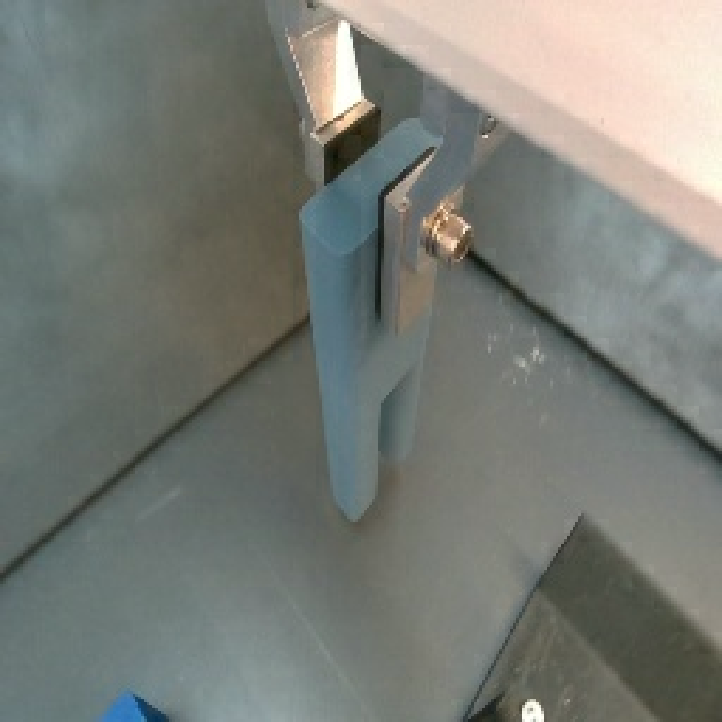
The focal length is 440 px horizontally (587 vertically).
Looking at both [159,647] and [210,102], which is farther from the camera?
[210,102]

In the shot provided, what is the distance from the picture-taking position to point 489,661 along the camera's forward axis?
0.764 feet

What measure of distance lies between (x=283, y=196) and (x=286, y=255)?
32 mm

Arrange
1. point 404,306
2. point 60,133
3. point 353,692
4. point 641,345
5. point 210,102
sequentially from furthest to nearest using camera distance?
point 641,345
point 210,102
point 60,133
point 353,692
point 404,306

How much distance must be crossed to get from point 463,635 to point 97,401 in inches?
9.23

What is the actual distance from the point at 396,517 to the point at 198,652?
0.403 feet

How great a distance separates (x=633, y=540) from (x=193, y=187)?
325 millimetres

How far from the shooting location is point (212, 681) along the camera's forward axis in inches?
8.81

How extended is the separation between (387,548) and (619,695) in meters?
0.128

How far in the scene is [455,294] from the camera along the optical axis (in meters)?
0.364

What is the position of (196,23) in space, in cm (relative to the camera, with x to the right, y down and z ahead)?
(-10.3, -16.6, 28.6)

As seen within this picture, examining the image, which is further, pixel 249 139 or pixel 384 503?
pixel 249 139

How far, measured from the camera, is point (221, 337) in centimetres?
30.1

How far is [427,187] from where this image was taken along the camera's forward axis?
0.384 ft

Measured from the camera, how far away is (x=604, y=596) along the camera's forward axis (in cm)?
22.8

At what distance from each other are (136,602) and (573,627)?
238mm

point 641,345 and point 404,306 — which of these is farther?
point 641,345

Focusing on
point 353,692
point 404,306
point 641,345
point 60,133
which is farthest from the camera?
point 641,345

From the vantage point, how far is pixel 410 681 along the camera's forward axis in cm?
22.7

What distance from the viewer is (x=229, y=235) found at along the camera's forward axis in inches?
11.89

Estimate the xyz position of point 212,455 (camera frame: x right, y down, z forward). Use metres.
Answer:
(-0.091, 0.046, 0.285)

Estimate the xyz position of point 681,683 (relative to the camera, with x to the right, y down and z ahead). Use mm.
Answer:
(159, 117, 211)

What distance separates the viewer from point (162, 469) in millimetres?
279
